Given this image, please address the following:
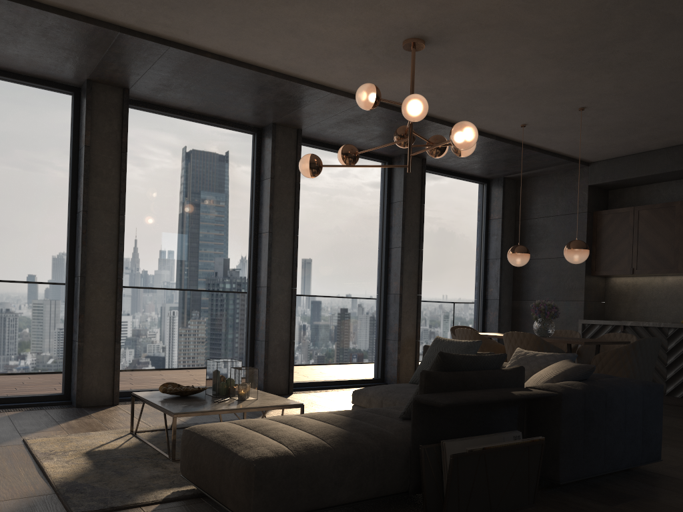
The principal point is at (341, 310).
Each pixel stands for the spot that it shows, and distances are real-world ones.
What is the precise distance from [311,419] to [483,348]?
117 inches

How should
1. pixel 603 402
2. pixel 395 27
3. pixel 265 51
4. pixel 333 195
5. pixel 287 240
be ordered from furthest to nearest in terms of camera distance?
pixel 333 195 > pixel 287 240 > pixel 265 51 > pixel 395 27 > pixel 603 402

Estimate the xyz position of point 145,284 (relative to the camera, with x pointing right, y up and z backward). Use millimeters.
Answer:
(-2000, 262, -6019)

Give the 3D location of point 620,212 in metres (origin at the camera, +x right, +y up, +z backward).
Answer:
(3.63, 1.27, -7.65)

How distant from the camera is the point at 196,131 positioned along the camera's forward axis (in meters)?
6.29

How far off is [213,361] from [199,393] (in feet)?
1.00

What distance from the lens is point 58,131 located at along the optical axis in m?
5.52

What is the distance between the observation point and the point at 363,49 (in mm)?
4684

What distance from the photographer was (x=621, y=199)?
8.01m

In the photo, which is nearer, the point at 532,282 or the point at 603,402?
the point at 603,402

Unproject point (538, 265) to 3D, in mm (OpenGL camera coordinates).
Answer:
(2846, 650, -8505)

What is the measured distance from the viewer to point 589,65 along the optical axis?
484 centimetres

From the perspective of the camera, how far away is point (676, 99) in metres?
5.52

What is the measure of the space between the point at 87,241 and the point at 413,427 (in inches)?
153

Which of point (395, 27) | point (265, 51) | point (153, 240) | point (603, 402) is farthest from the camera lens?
point (153, 240)

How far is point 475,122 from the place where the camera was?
6.37 m

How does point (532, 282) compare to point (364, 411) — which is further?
point (532, 282)

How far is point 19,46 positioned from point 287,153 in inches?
109

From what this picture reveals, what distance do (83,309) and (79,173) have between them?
1.29 m

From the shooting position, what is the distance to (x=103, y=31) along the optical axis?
4419mm

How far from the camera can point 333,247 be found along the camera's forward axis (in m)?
7.32

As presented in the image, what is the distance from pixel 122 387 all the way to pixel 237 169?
264 centimetres
